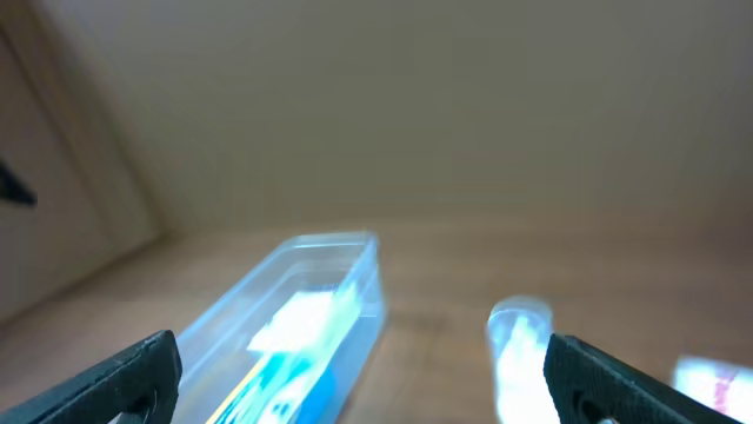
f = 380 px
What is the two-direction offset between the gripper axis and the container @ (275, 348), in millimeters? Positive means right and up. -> [-97, -206]
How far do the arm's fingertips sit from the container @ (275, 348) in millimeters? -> 310
